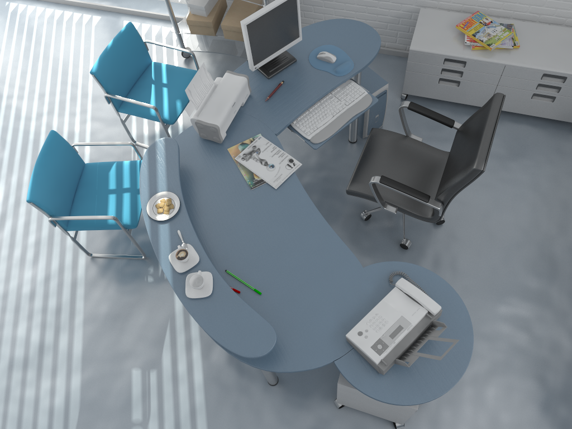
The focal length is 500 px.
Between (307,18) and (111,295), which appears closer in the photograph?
(111,295)

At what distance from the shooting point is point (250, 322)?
6.67 feet

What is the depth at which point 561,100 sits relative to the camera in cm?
328

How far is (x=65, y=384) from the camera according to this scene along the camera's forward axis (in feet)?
9.42

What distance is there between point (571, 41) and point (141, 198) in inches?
113

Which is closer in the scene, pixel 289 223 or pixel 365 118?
pixel 289 223

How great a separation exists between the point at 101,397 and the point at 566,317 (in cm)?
268

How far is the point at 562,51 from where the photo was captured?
3.17 meters

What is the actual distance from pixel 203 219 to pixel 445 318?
4.00 ft

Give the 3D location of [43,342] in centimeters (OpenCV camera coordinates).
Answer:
(-147, 78, 301)

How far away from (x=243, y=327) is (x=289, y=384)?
2.99 ft

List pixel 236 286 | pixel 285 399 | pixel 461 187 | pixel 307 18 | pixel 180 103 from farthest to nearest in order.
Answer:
pixel 307 18
pixel 180 103
pixel 285 399
pixel 461 187
pixel 236 286

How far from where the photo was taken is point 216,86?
8.94 ft

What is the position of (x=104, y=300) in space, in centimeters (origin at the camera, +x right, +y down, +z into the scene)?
(-114, 54, 311)

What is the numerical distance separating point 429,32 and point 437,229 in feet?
4.39

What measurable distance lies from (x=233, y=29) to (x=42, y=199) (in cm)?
184

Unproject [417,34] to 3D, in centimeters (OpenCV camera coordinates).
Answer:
(89, -122, 335)

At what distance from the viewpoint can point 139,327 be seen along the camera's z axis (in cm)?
301

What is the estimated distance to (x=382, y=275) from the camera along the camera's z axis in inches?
88.1

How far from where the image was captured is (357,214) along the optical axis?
3259mm

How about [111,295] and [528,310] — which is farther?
[111,295]

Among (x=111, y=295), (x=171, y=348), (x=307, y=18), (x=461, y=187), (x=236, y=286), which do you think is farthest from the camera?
(x=307, y=18)

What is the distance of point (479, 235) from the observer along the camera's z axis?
10.2ft
